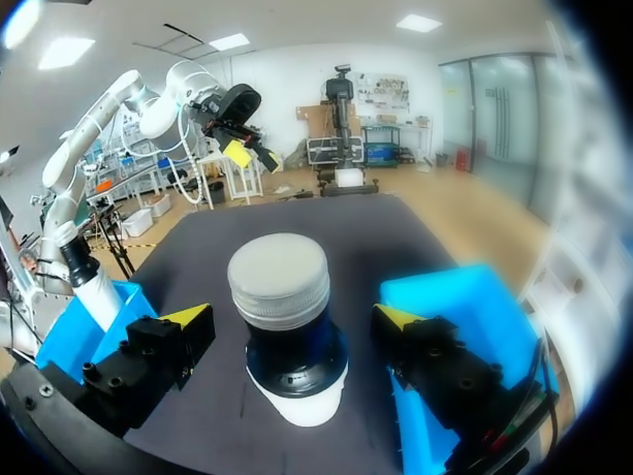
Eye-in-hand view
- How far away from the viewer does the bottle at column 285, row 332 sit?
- 0.07 m
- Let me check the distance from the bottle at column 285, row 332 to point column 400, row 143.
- 4.65 m
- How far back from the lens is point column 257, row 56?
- 2.96 m
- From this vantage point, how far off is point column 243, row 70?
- 3.10 m
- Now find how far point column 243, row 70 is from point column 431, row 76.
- 3.85 m
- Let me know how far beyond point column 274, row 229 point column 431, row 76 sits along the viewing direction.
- 2.68 m
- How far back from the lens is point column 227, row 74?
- 3.09 m
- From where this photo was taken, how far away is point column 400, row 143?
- 3.93 m
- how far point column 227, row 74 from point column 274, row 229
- 4.38 m
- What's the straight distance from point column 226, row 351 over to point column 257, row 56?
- 4.60 m
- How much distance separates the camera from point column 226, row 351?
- 0.24 m
